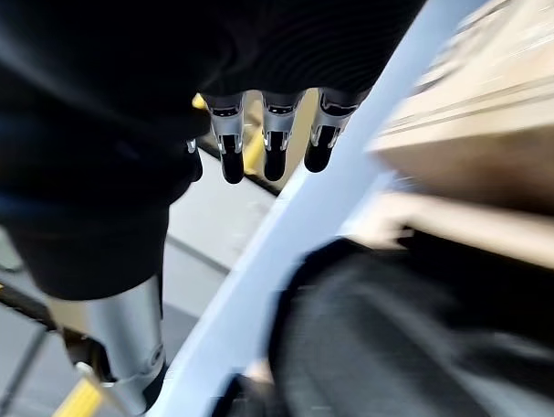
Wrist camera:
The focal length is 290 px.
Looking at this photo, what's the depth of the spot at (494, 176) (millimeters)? Around 138 mm.
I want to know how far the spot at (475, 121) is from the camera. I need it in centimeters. Around 13.8 cm.
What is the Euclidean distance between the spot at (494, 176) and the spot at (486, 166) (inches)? Around 0.2 in.
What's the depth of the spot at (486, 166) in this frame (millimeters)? Around 138 mm.
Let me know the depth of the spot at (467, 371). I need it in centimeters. Around 10.7 cm.
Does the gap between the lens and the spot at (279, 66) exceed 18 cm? No.
